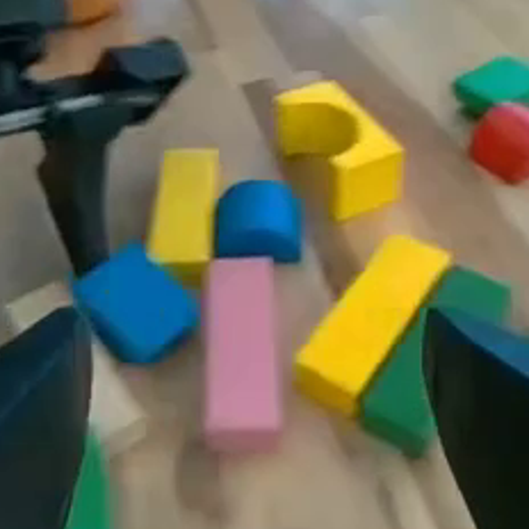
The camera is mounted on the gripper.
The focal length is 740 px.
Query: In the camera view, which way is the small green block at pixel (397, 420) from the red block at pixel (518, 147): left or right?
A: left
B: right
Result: A: left
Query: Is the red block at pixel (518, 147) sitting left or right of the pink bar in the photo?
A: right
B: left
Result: A: right
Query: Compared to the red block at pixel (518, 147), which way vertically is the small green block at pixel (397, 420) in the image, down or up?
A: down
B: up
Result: A: down
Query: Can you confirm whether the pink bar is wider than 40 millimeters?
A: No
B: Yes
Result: A: No
